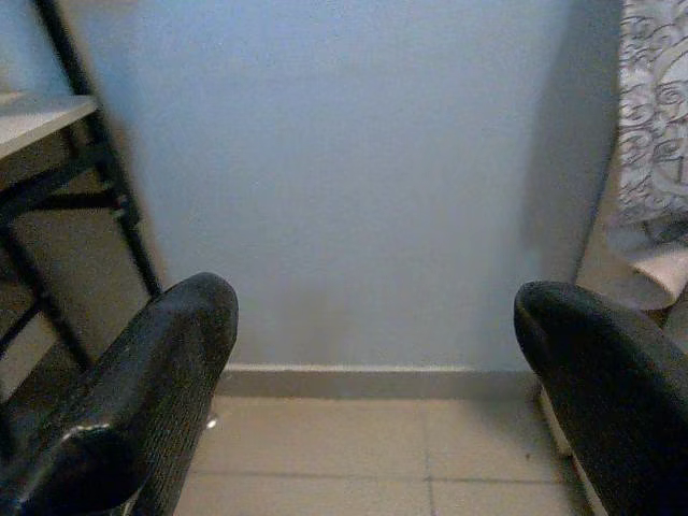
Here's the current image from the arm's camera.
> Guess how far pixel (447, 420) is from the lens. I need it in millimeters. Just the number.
904
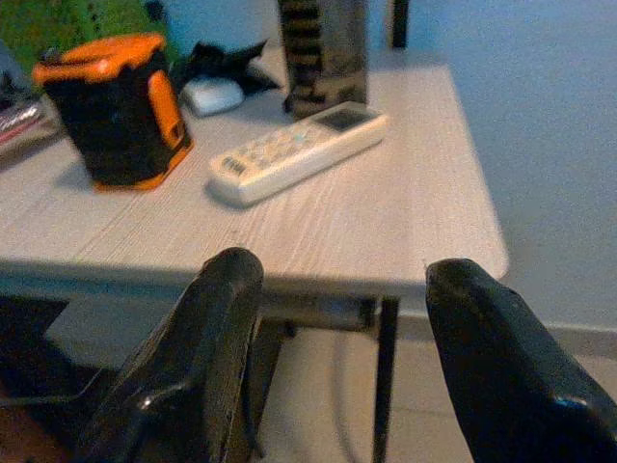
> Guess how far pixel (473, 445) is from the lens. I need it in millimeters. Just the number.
76
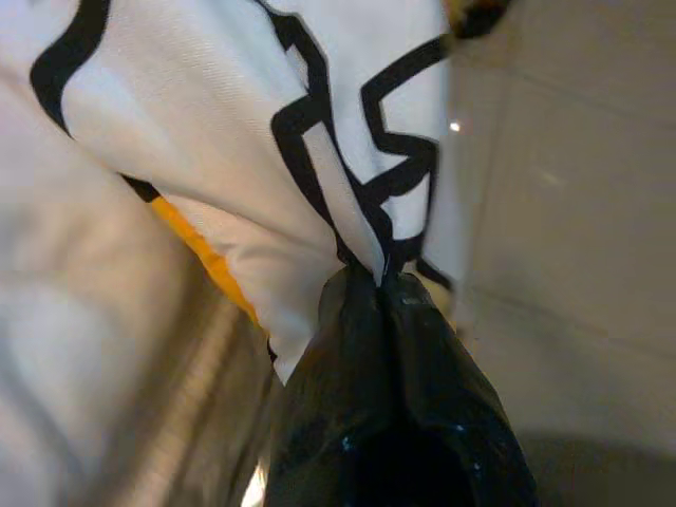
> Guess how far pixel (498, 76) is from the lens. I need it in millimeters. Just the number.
923
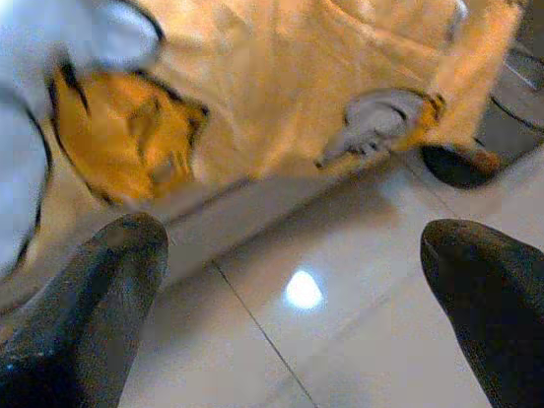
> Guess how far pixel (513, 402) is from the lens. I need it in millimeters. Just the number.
72
